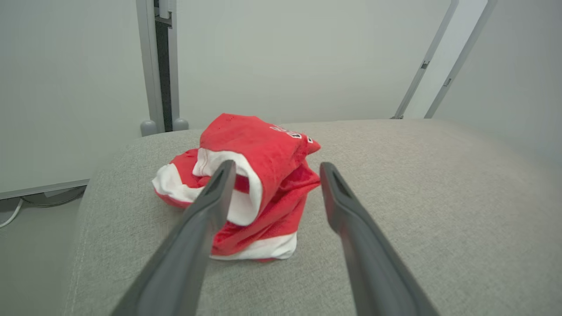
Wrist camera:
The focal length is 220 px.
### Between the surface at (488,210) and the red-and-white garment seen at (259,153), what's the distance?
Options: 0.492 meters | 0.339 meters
0.339 meters

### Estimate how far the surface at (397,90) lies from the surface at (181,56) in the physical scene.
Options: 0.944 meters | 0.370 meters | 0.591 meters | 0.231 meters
0.944 meters

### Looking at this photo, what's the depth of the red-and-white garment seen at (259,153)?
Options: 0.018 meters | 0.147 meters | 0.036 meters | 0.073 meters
0.147 meters

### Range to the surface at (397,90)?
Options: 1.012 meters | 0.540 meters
1.012 meters

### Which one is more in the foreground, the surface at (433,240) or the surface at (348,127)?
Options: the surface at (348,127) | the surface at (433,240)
the surface at (433,240)

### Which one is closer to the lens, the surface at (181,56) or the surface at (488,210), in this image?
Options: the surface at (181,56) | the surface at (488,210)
the surface at (488,210)

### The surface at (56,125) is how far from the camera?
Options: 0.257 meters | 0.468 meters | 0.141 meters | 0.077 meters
0.468 meters

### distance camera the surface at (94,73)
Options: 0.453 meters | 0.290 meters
0.453 meters

